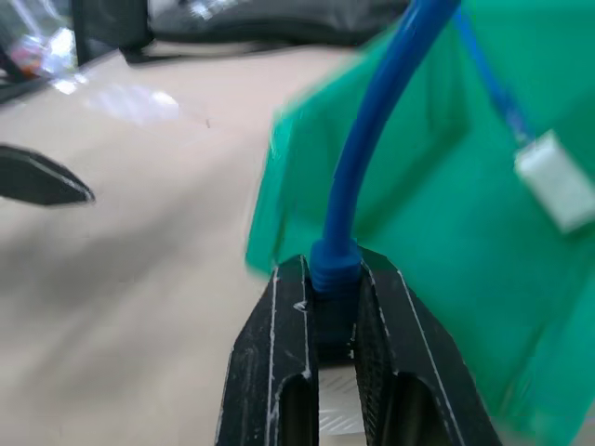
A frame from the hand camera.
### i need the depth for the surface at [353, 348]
8.2 cm

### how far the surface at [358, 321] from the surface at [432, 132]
18.4 cm

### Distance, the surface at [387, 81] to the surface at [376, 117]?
0.6 cm

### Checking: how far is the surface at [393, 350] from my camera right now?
6.0 cm

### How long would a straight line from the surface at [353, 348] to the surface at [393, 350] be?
2.3 cm

